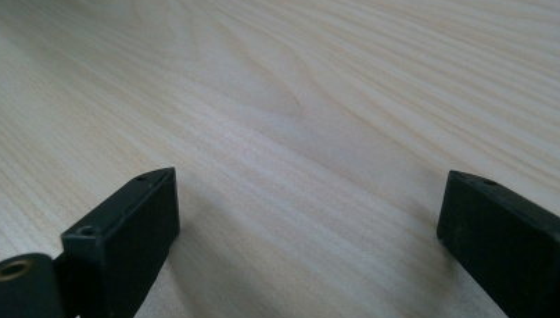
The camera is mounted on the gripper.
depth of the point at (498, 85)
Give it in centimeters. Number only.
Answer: 13.0
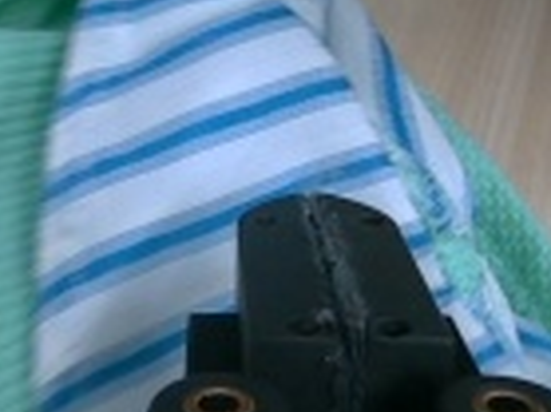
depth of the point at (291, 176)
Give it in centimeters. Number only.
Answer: 11.1
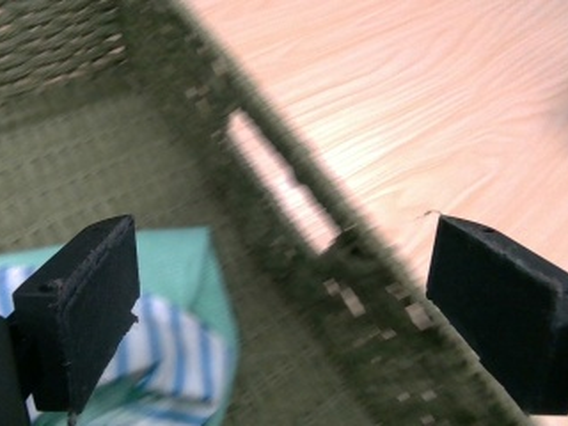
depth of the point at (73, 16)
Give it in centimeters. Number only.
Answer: 24.7
